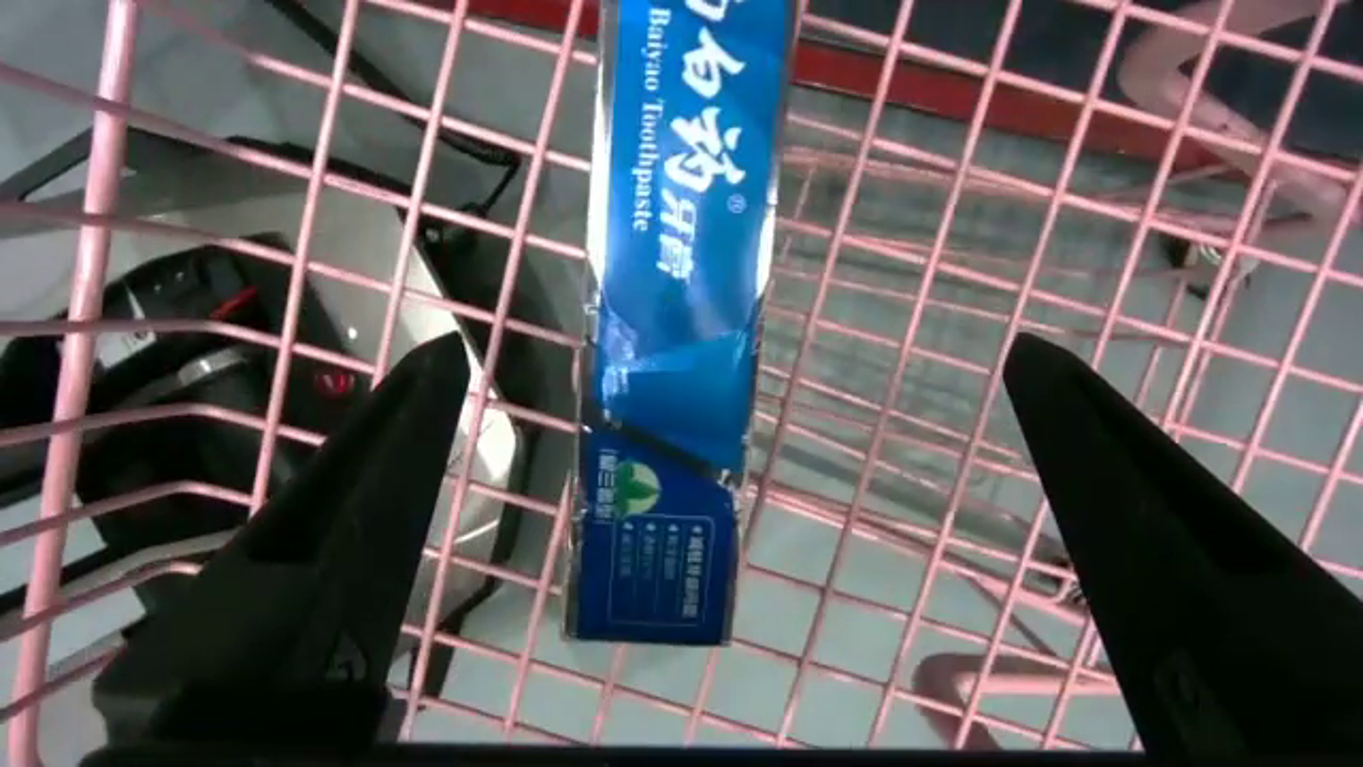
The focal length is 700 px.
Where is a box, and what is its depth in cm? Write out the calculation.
Location: (691, 278)
Opposite edges: (588, 313), (756, 324)
Size in pixels = sqrt((756 - 588)**2 + (324 - 313)**2) = 168 px
Real size ~ 3.3 cm
Distance from the camera = focal length * real size / size in pixels = 700 * 3.3 / 168 = 13.8 cm
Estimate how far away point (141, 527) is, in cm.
63.2
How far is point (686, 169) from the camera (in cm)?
13.2
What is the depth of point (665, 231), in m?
0.133
